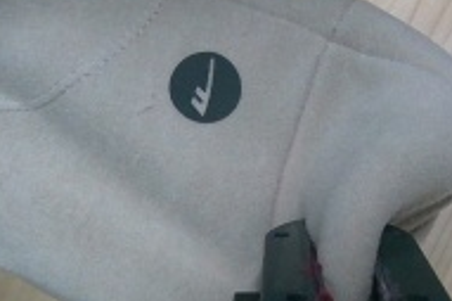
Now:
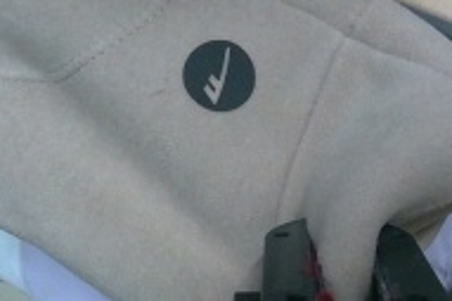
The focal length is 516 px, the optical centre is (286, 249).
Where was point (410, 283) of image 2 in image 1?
on the gripper
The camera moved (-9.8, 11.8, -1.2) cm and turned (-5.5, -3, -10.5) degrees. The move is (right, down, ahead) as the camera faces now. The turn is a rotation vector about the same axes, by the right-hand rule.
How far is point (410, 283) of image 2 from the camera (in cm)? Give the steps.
Match in image 1: it moves with the camera, so can't triangulate
Depth: about 8.3 cm
